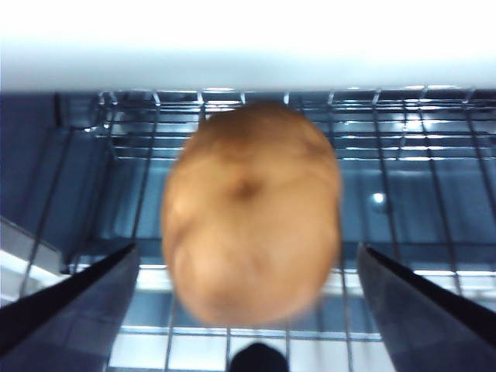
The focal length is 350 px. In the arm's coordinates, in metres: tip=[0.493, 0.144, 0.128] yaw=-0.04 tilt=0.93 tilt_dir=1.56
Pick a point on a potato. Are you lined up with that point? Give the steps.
Potato: at (253, 212)
Where the gripper would land if lowered straight down: (257, 268)
Gap right in the picture: about -0.001 m
Gap up in the picture: about 0.008 m
Picture right, in the arm's axes = (cos(yaw), sin(yaw)) = (cos(-0.04), sin(-0.04)) = (0.999, -0.040)
Picture up, in the arm's axes = (-sin(yaw), cos(yaw)) = (0.040, 0.999)
Move = gap right * picture right + gap up * picture up = -0.001 * (0.999, -0.040) + 0.008 * (0.040, 0.999) = (-0.001, 0.008) m
New position = tip + move = (0.493, 0.144) + (-0.001, 0.008) = (0.492, 0.152) m
Length of the move = sqrt((-0.001)^2 + 0.008^2) = 0.008 m
Lined up (within 0.02 m)? 0.008 < 0.02, so yes
